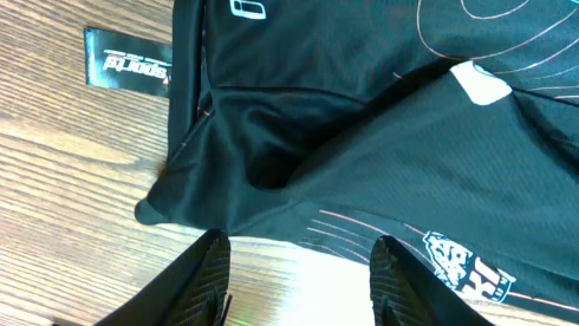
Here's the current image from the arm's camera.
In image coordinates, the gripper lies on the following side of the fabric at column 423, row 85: left.
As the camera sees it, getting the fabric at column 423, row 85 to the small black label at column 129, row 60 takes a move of 139 mm left, 14 mm up and 22 mm forward.
